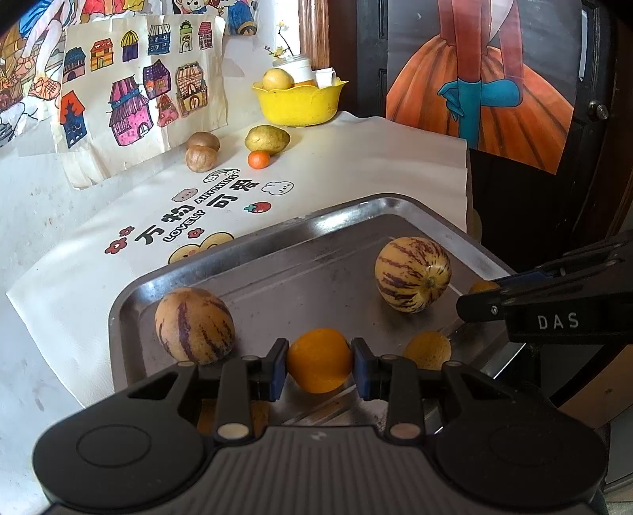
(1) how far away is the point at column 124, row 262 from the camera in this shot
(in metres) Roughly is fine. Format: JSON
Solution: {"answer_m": 0.27}
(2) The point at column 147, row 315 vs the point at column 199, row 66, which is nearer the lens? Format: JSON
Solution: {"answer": "point at column 147, row 315"}
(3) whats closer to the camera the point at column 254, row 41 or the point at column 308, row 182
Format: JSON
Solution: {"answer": "point at column 308, row 182"}
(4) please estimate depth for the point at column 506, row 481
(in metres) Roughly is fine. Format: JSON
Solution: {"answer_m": 0.04}
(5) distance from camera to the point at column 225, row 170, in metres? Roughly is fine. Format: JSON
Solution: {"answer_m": 0.43}
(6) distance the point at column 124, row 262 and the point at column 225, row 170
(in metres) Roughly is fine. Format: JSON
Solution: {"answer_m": 0.23}
